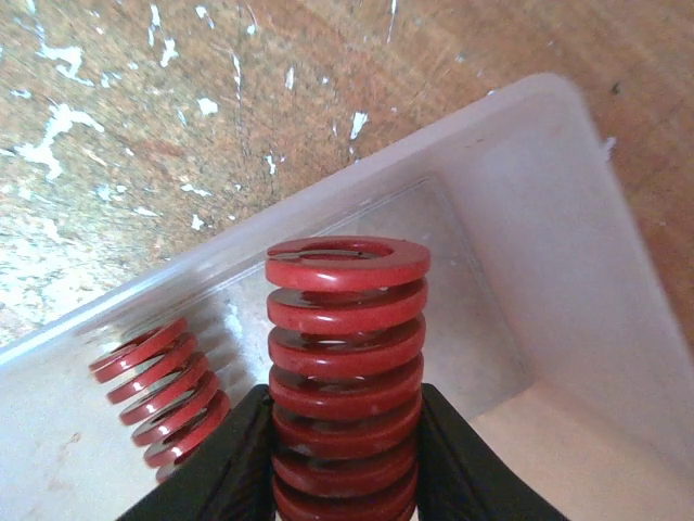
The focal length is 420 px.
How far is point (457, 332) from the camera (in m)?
0.15
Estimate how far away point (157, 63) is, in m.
0.14
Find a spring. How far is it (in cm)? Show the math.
Location: (345, 341)
Edges: (269, 378), (421, 378)
Apparent size = 421 - 269 = 152 px
Actual size ≈ 2.7 cm
Depth = focal length × actual size / apparent size = 420 × 2.7 / 152 = 7.5 cm
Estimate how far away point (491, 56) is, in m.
0.15
